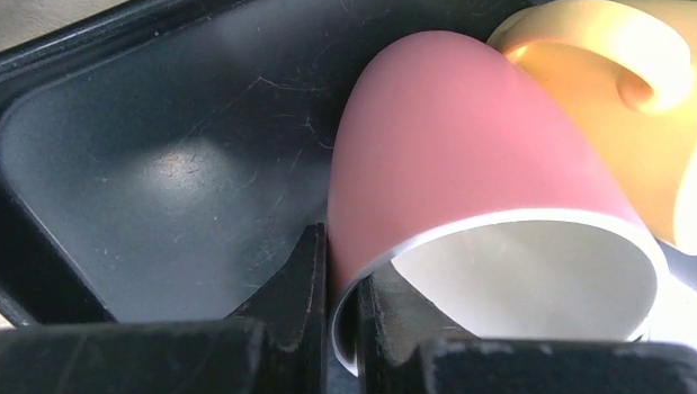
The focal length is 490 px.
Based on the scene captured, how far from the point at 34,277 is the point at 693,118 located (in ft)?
0.656

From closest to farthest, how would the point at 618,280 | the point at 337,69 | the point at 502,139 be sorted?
the point at 502,139 < the point at 618,280 < the point at 337,69

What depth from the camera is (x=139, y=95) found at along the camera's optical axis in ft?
0.500

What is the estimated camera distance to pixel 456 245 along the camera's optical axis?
0.181 m

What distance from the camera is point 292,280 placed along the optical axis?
0.325 feet

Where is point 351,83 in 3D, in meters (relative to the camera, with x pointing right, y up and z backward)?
(0.001, 0.044, -0.189)

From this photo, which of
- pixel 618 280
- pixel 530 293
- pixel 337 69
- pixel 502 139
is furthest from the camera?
pixel 337 69

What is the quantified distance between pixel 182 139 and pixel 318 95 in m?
0.052

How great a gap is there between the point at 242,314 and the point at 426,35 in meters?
0.125

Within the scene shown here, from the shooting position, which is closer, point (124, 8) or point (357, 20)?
point (124, 8)

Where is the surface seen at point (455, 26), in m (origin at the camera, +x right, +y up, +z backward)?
(0.045, 0.071, -0.201)

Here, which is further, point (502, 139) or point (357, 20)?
point (357, 20)

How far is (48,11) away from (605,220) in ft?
0.490

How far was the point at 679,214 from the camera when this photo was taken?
0.147 m

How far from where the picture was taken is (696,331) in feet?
1.549

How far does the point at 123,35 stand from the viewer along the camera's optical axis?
13.6 centimetres

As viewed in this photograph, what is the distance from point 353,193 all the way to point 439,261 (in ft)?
0.229

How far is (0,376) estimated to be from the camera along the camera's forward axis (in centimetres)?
3.3

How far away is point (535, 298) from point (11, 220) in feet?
0.544

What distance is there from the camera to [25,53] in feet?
0.372

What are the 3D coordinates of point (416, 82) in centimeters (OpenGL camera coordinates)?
(1.9, 3.2, -13.8)

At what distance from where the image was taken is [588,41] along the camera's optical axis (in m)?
0.128

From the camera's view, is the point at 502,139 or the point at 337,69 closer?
the point at 502,139
